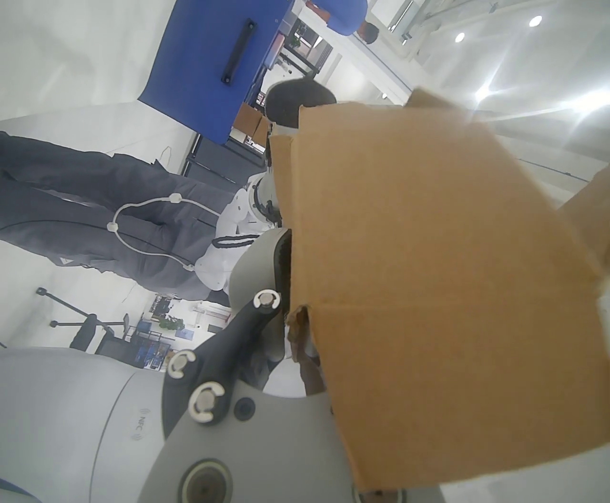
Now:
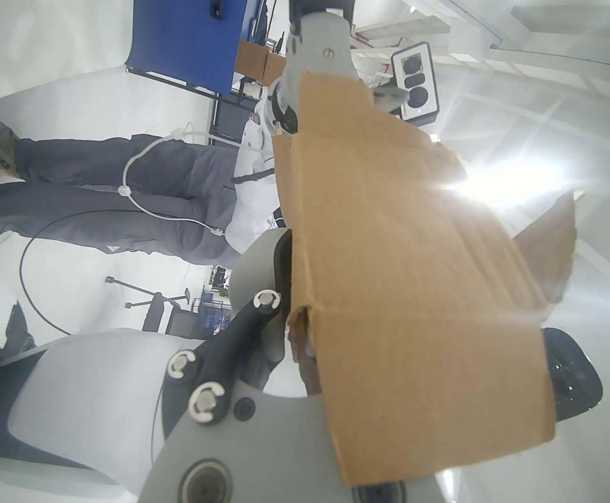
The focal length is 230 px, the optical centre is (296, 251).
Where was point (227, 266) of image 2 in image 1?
[185, 296]
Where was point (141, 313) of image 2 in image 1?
[69, 334]
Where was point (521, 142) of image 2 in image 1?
hidden
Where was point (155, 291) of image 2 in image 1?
[89, 312]
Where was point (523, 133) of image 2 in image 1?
hidden
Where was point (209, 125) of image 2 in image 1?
[187, 153]
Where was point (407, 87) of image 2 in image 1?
hidden
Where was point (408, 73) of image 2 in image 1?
hidden
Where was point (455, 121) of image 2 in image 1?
hidden
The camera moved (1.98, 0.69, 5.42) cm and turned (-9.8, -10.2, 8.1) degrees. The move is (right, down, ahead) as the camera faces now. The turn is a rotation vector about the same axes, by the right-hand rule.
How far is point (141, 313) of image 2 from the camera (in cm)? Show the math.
Same point in image 1: (69, 334)
Lens distortion: too large to triangulate
Estimated depth ≈ 248.4 cm
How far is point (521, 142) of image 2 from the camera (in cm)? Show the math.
Same point in image 1: hidden, so can't triangulate
Estimated depth ≈ 386.4 cm
